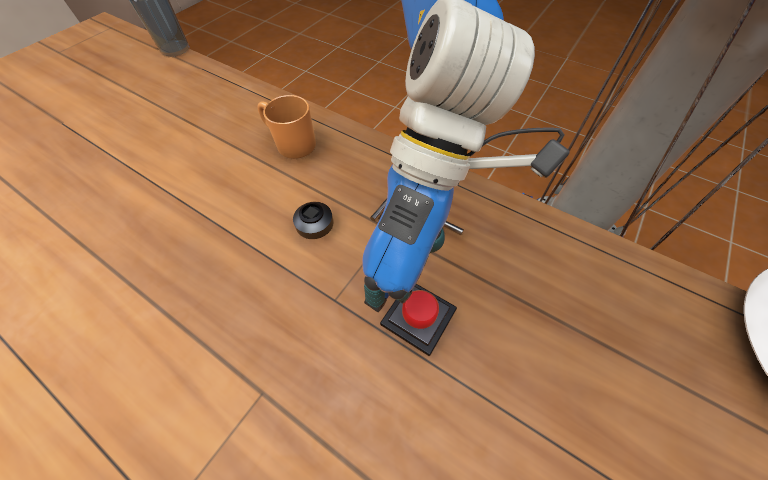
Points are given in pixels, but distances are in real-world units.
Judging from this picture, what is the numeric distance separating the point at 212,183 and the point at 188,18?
8.630 feet

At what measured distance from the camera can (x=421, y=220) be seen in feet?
0.868

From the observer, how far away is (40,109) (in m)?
0.646

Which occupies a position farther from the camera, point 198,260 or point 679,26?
point 679,26

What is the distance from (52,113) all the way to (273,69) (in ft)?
5.297

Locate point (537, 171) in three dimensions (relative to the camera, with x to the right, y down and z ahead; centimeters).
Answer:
(12.2, -5.4, 26.6)

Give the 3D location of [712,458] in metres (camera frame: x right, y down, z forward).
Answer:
(0.328, 0.218, 0.335)

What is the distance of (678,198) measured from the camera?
1.475m

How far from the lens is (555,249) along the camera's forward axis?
46.6 centimetres

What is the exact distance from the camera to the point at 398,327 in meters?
0.398

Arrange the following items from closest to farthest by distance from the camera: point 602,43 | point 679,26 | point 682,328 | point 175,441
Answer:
point 175,441 < point 682,328 < point 679,26 < point 602,43

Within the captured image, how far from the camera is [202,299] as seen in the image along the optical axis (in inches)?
17.03

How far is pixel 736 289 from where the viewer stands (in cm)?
43.2

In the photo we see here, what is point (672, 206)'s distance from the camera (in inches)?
57.18

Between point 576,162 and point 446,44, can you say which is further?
point 576,162

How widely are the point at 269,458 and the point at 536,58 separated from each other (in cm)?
243.4

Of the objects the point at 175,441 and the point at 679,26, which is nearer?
the point at 175,441

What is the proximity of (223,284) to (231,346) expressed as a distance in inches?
3.40

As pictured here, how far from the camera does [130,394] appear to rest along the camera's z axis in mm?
373

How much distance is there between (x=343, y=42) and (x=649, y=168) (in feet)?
6.704

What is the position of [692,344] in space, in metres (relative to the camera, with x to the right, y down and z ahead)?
(0.363, 0.123, 0.395)

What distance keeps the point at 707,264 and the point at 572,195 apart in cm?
88.9

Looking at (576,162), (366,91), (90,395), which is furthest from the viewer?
(366,91)
